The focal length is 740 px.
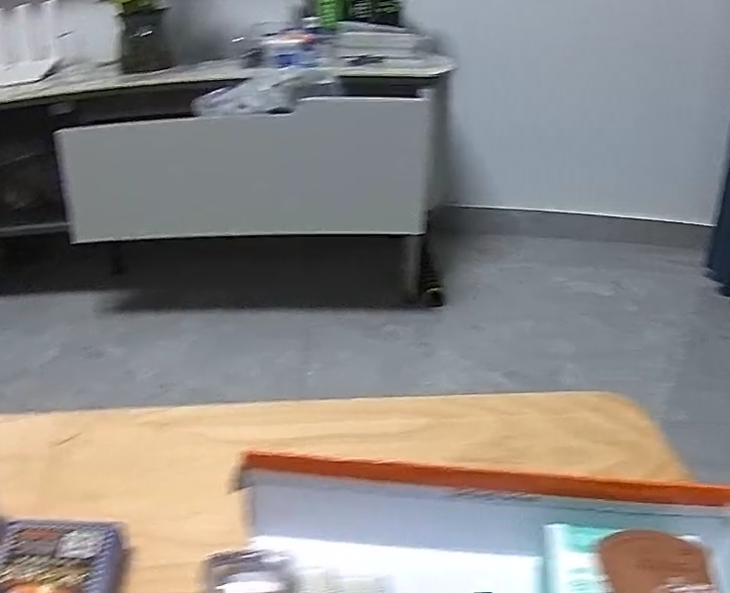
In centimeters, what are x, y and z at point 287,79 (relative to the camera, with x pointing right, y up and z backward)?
(-12.3, 36.5, -119.1)

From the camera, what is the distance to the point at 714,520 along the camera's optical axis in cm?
29.2

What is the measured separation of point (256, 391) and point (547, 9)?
103.7 cm

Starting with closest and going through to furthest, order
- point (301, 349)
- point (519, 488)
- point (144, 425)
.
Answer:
point (519, 488)
point (144, 425)
point (301, 349)

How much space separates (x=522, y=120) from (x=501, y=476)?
4.704ft

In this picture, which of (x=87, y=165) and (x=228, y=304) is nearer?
(x=87, y=165)

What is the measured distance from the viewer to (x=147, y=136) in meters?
1.148

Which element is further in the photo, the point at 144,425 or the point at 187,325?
the point at 187,325

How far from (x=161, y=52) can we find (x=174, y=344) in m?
0.559

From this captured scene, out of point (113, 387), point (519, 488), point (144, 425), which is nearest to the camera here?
point (519, 488)

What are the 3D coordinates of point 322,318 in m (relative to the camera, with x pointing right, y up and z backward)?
(-0.077, -0.041, -1.357)

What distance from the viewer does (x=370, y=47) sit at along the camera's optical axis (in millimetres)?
1367

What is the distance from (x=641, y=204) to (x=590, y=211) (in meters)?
0.134

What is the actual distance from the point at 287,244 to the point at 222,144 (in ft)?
1.659

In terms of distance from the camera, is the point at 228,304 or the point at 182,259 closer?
the point at 228,304

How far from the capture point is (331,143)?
1.171m

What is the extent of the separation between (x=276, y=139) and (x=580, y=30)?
2.586 feet

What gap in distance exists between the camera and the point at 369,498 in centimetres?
31.3

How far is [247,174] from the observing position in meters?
1.189

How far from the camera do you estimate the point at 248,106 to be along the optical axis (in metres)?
1.168

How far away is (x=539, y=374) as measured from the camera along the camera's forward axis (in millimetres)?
1218

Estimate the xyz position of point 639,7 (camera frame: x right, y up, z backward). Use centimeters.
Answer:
(61.0, 66.7, -148.5)

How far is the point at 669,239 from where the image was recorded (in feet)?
5.683
